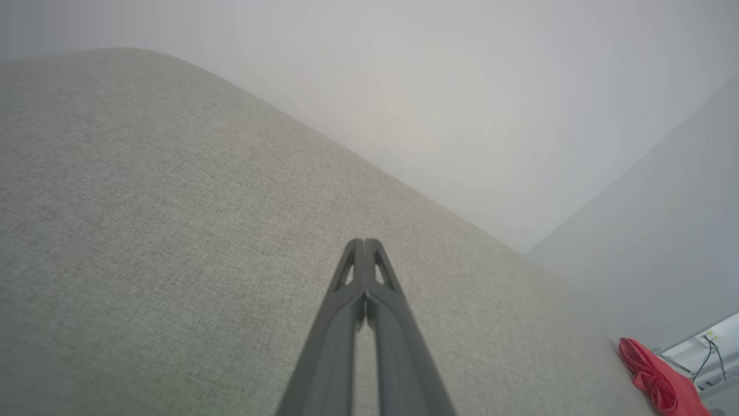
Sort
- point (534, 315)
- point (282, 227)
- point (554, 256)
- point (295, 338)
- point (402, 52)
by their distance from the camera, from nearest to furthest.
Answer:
point (295, 338), point (282, 227), point (534, 315), point (402, 52), point (554, 256)

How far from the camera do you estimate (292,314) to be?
0.658 feet

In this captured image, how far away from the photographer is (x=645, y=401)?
372 mm

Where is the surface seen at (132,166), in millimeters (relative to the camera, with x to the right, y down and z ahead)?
(-194, -24, 225)

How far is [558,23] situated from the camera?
0.531 metres

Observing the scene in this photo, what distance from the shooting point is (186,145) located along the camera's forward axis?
275 millimetres

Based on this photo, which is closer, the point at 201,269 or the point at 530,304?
the point at 201,269

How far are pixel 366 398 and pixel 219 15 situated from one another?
2.290 feet

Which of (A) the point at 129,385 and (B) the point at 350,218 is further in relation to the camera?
(B) the point at 350,218

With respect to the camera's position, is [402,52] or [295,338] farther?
[402,52]

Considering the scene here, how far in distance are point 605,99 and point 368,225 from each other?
0.641 meters

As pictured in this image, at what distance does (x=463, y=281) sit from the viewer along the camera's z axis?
33.6 cm

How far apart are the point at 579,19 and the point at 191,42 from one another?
0.788 meters

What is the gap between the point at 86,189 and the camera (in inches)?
7.54

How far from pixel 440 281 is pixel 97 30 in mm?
851

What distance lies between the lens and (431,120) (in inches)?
25.56

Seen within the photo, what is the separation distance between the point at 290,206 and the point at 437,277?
17.9cm

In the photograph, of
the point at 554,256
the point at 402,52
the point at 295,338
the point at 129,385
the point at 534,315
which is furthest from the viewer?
the point at 554,256

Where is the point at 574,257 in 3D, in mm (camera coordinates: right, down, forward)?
(625, 188, 837)

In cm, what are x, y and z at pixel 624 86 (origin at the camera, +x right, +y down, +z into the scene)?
(55.2, -23.4, 58.3)

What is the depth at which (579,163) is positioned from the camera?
681 millimetres

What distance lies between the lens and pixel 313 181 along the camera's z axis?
332 millimetres

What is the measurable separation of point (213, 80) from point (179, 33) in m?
0.277
